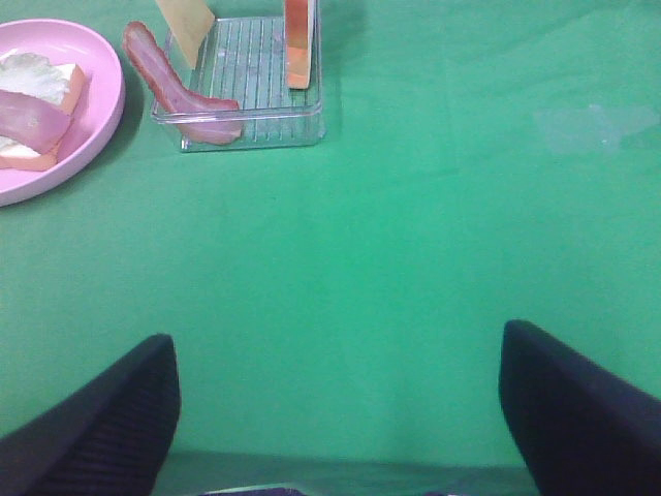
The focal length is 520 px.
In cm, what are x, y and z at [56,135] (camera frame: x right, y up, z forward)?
(-21.8, 7.4, 41.5)

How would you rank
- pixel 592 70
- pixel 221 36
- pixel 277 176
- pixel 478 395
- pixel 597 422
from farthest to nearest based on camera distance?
pixel 221 36 → pixel 592 70 → pixel 277 176 → pixel 478 395 → pixel 597 422

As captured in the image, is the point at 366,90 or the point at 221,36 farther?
the point at 221,36

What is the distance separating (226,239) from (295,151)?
0.313 feet

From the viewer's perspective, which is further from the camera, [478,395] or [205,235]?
[205,235]

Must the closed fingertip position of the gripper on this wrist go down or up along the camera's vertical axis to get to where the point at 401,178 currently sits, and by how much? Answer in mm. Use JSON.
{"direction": "up", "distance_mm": 71}

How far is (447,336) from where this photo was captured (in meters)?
0.341

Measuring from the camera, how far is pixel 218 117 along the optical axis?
396 mm

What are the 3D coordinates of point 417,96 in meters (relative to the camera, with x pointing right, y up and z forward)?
(0.076, 0.115, 0.450)

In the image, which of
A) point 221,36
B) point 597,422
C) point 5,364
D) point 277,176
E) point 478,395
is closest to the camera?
point 597,422

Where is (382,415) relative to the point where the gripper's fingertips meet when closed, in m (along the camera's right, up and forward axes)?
(0.032, -0.083, 0.197)

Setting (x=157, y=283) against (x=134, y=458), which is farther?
(x=157, y=283)

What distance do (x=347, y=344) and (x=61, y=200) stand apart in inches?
10.02

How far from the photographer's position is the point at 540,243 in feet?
1.217

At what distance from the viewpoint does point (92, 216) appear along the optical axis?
0.403 meters

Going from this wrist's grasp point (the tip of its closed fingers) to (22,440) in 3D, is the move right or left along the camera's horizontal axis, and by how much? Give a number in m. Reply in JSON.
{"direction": "left", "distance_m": 0.046}

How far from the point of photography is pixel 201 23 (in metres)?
0.492

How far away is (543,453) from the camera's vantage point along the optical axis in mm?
101

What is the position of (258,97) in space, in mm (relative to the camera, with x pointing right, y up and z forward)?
(-63, 116, 459)

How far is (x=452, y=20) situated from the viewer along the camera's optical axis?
0.498m

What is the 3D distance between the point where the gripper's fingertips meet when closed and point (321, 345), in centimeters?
22.6

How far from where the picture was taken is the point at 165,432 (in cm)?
11.1

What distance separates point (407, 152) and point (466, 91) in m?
0.085

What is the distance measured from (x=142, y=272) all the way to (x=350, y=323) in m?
0.156

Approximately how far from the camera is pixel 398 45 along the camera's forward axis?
483 millimetres

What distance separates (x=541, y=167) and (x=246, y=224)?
233mm

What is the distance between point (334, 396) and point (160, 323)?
0.422ft
